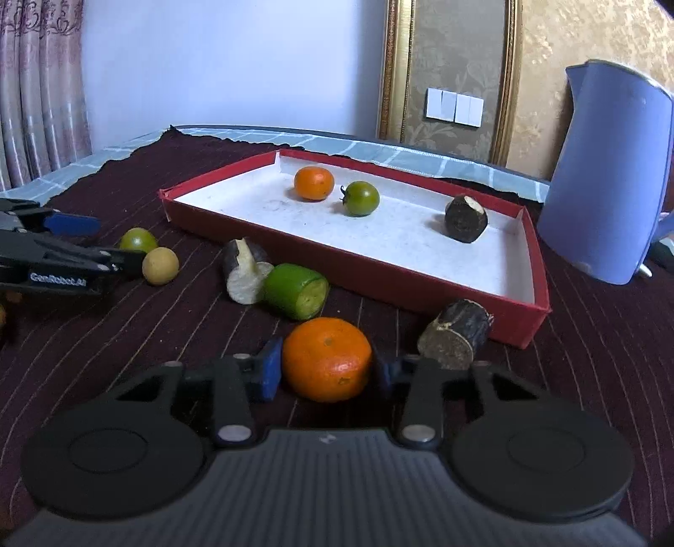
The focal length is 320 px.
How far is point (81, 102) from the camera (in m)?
0.88
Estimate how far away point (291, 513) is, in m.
0.04
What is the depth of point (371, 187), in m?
0.29
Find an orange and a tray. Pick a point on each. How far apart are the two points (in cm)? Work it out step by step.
Orange: pixel (326, 354), depth ≈ 11.9 cm
Tray: pixel (415, 274), depth ≈ 17.4 cm
Difference across the image ≈ 5.8 cm
Depth difference = 17.4 − 11.9 = 5.5 cm
Total distance = √(difference across the image² + depth difference²) = √(5.8² + 5.5²) = 8.0 cm
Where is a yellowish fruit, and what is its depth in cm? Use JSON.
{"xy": [160, 263], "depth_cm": 20.1}
